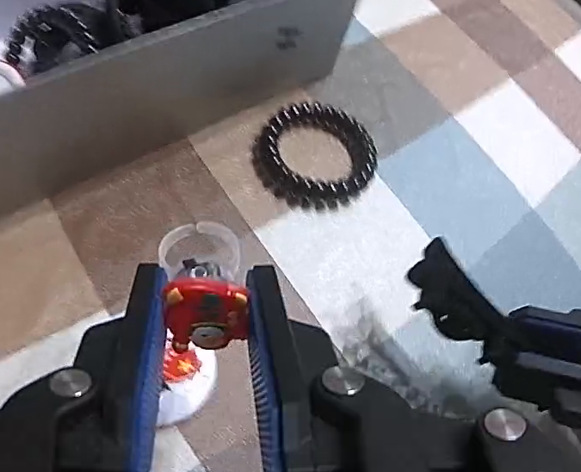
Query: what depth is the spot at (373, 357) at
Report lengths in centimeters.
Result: The depth is 19.6 centimeters.
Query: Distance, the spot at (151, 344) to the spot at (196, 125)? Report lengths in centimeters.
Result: I get 14.2 centimeters.
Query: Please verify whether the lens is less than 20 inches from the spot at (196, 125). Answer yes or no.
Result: Yes.
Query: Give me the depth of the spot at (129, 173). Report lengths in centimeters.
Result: Estimated at 20.6 centimeters.
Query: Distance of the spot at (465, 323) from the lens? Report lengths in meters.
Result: 0.169 meters, roughly.
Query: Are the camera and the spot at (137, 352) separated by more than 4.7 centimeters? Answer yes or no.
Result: Yes.
